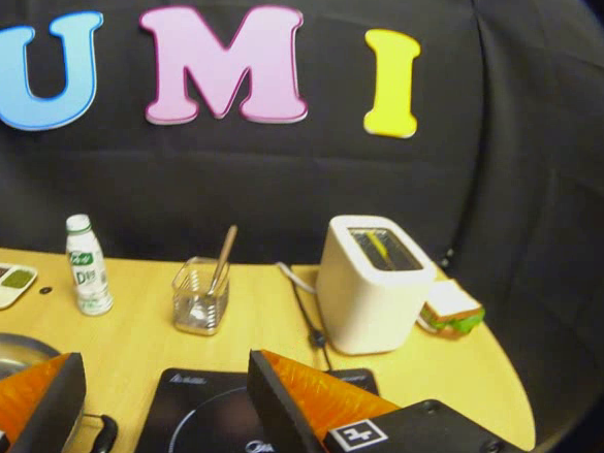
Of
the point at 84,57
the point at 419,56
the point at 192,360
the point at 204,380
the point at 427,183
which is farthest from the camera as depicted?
the point at 427,183

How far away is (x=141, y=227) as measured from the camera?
753mm

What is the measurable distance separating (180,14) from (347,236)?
25.27 inches

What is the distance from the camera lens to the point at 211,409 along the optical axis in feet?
1.036

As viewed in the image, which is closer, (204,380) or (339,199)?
(204,380)

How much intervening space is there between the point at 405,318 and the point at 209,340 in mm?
305

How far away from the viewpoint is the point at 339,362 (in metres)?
0.471

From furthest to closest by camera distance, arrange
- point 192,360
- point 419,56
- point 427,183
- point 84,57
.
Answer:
point 427,183 → point 419,56 → point 84,57 → point 192,360

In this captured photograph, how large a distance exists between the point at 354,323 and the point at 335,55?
66.0cm

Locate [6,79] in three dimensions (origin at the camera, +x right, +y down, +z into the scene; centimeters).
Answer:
(-62.2, -39.2, 45.1)

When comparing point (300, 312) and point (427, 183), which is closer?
point (300, 312)

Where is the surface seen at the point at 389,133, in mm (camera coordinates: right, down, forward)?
(247, -260, 827)

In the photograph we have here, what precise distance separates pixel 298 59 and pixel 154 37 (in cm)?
34.2

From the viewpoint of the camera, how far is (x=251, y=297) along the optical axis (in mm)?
623

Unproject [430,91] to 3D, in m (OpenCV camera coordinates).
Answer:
(0.395, -0.395, 0.816)

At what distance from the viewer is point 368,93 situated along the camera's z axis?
2.534 feet

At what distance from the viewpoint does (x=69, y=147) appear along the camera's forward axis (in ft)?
1.989

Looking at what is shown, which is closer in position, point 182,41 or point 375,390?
point 375,390

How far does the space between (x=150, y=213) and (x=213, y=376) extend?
53.1cm

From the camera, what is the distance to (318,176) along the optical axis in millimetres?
821

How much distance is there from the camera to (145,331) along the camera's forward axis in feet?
1.577

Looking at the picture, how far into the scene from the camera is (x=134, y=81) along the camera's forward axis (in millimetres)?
617

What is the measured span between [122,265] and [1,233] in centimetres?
35.7
